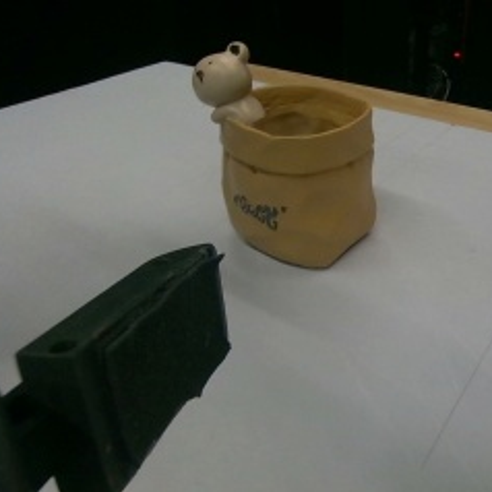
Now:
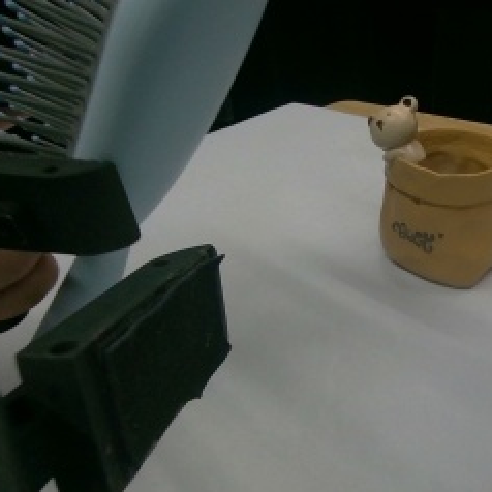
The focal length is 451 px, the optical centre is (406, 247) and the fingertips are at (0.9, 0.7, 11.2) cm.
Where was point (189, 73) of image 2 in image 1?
out of view
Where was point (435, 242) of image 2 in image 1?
[278, 217]
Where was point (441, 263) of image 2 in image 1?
[289, 241]
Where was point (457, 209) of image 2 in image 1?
[298, 178]
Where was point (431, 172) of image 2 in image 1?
[262, 134]
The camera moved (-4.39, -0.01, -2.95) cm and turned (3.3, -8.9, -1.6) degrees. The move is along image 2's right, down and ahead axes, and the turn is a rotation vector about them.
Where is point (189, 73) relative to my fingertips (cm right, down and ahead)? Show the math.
In image 1: out of view, so can't triangulate
Depth by eye ≈ 9.7 cm
Right of the camera = (x - centre x) · depth / focal length = (189 - 406) · 9.7 / 451 = -4.7 cm
Down from the camera = (y - centre y) · depth / focal length = (73 - 247) · 9.7 / 451 = -3.7 cm
Offset = (right, down, depth) - fingertips = (-4.7, -3.7, 9.7) - (0.9, 0.7, 11.2) = (-5.6, -4.4, -1.5) cm
Between the fingers? no
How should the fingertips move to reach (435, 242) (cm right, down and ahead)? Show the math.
In image 1: (278, 217)
Lens distortion: small
Corrected for the turn = (278, 217) rotated by (-3.3, 8.9, 1.6) degrees = (352, 241)
Shift in x = 352 - 435 = -83 px
Pixels from centre = 352 - 406 = -54 px
Depth = (focal length · move right - pixels from centre · move ahead) / shift = (451 · (-4.39) - (-54) · (-2.95)) / (-83) = (-1979.89 - 159.3) / (-83) = -2139.19 / (-83) = 25.8 cm
Right of the camera = (x - centre x) · depth / focal length = (435 - 406) · 25.8 / 451 = 1.7 cm
Down from the camera = (y - centre y) · depth / focal length = (242 - 247) · 25.8 / 451 = -0.3 cm
Offset = (right, down, depth) - fingertips = (1.7, -0.3, 25.8) - (0.9, 0.7, 11.2) = (0.8, -1.0, 14.6) cm
Between the fingers? no
